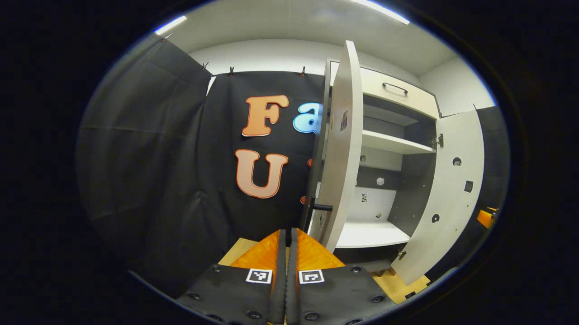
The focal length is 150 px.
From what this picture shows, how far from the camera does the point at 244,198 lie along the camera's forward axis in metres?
0.34

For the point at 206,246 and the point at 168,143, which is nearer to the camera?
the point at 168,143

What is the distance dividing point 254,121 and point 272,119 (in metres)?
0.04

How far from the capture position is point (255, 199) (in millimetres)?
343

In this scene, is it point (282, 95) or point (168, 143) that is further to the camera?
point (282, 95)

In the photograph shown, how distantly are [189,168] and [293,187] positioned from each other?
0.27 m

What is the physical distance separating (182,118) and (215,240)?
417mm

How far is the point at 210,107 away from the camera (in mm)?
321

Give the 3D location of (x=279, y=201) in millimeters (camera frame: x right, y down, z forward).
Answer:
(-22, 103, 339)

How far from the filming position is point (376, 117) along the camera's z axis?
0.24m

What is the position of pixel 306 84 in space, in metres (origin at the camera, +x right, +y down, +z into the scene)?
(0.045, -0.236, 0.321)

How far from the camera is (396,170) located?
26.0cm

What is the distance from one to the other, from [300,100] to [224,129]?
0.682ft

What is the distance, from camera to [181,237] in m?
0.26

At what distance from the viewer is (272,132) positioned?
1.074 feet

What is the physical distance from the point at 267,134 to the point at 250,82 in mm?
179

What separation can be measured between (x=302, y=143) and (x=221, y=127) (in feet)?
0.69

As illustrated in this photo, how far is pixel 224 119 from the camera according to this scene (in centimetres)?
32.8

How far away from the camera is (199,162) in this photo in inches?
13.02

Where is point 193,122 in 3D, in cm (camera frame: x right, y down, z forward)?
(-24.6, -12.5, 30.1)
